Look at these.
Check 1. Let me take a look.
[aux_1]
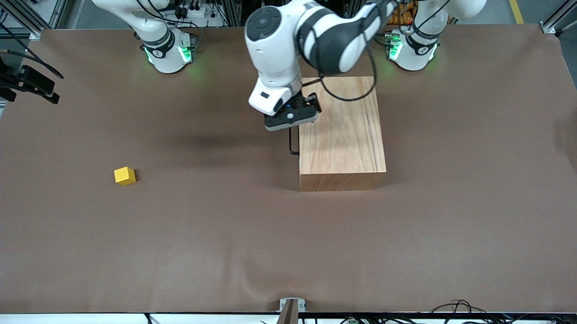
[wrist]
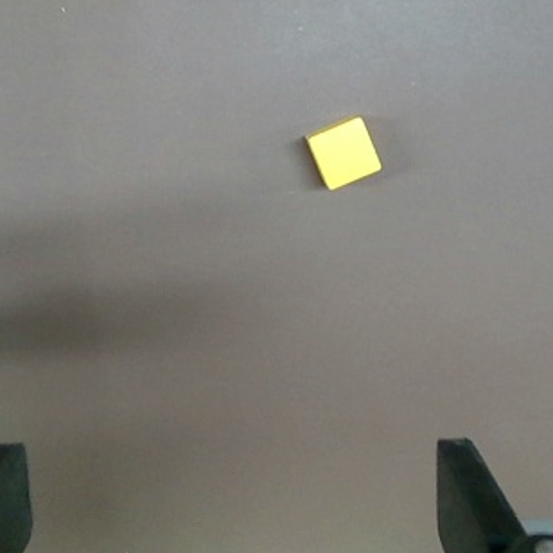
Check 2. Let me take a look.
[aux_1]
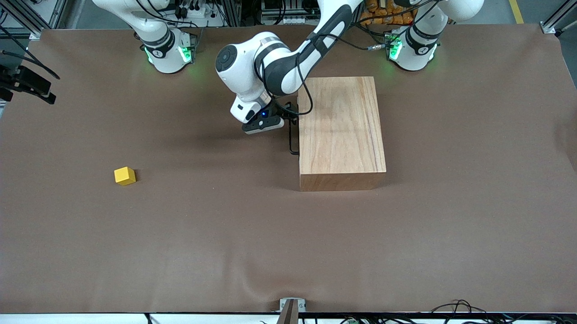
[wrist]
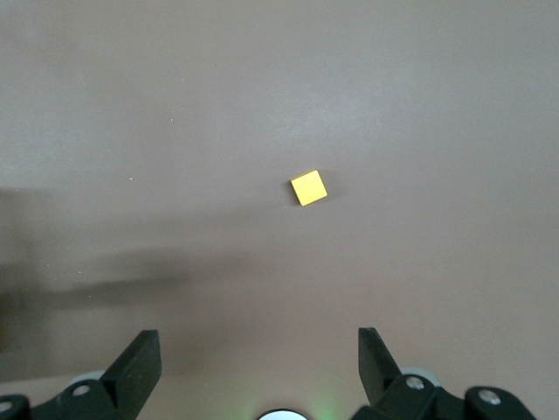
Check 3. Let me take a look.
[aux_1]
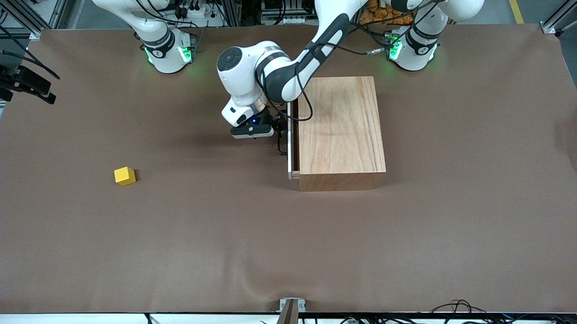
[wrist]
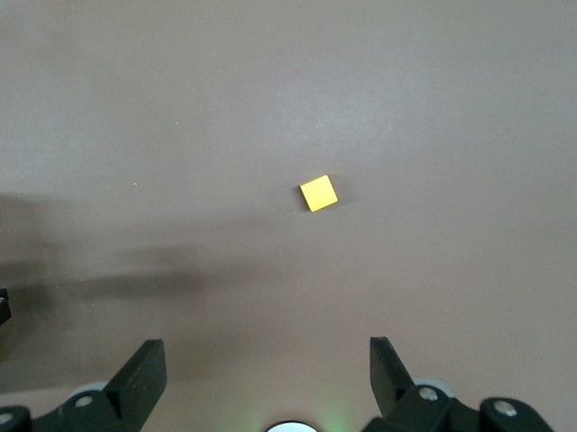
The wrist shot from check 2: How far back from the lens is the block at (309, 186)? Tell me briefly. It's roughly 61.6 centimeters from the lens.
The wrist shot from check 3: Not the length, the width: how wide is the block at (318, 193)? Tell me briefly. It measures about 5.4 centimeters.
